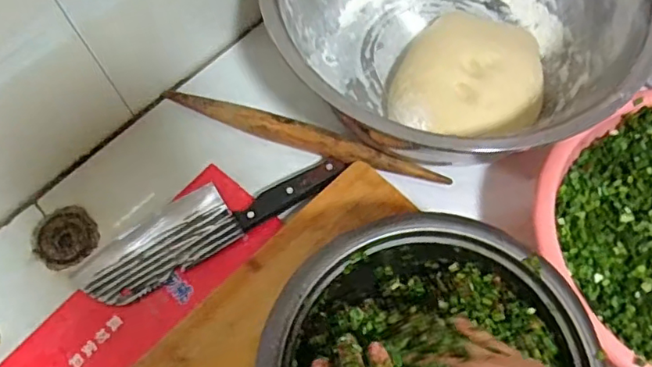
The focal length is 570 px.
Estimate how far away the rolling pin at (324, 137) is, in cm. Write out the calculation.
Edges: (164, 95), (452, 181)
Real size across the line of sight ≈ 33.2 cm
Size in pixels = √((452 - 164)² + (181 - 95)²) = 301 px
Depth = focal length · real size / size in pixels = 570 · 33.2 / 301 = 62.9 cm
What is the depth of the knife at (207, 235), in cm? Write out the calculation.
Edges: (96, 300), (330, 158)
Real size across the line of sight ≈ 29.0 cm
Size in pixels = √((330 - 96)² + (300 - 158)²) = 274 px
Depth = focal length · real size / size in pixels = 570 · 29.0 / 274 = 60.3 cm
